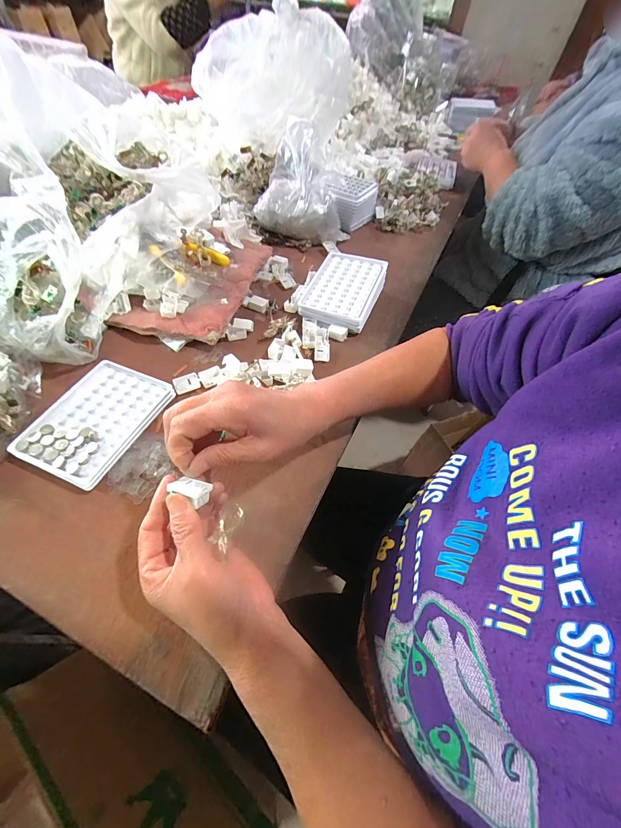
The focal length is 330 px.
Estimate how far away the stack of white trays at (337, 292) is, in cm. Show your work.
Endpoints: (351, 254), (327, 326)
Real size ≈ 11.2 cm
Apparent size = sqrt((351 - 327)^2 + (326 - 254)^2) = 76 px
Distance = focal length * real size / apparent size = 330 * 11.2 / 76 = 48.6 cm
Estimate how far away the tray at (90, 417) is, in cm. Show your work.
Endpoints: (138, 372), (48, 473)
Real size ≈ 14.2 cm
Apparent size = sqrt((138 - 48)^2 + (473 - 372)^2) = 135 px
Distance = focal length * real size / apparent size = 330 * 14.2 / 135 = 34.7 cm
